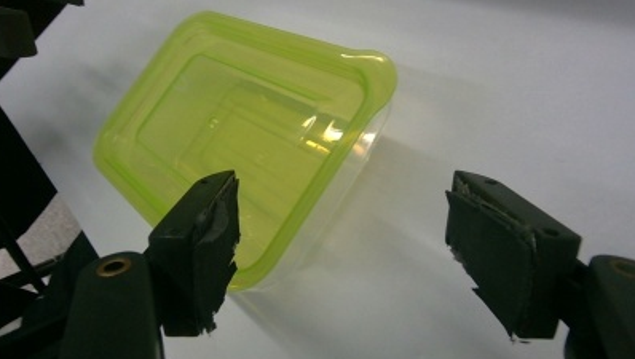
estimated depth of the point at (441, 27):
19 centimeters.
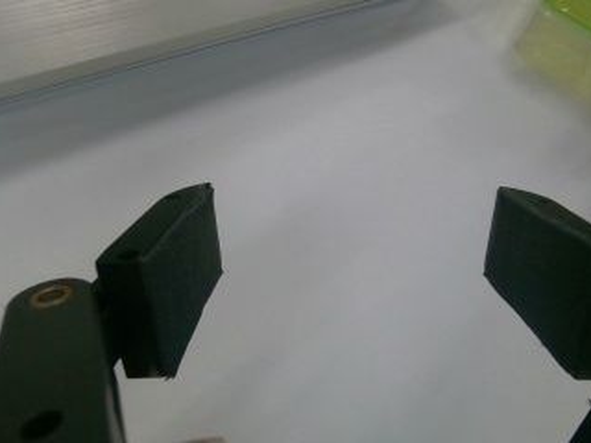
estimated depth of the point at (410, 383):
19 centimeters.
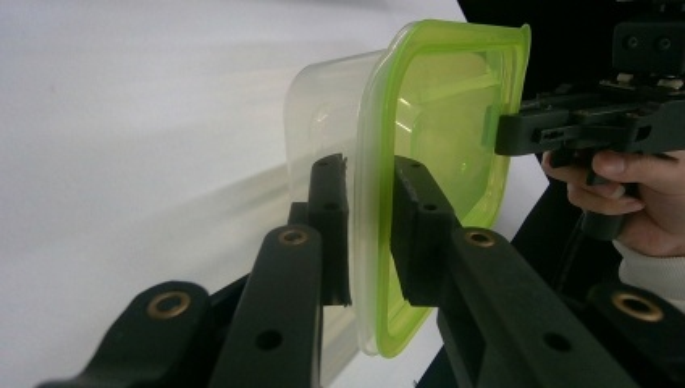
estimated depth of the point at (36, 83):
13 centimeters.
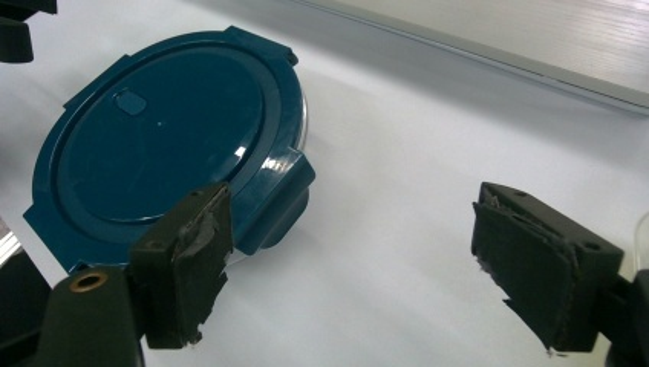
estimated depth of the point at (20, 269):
24 centimeters.
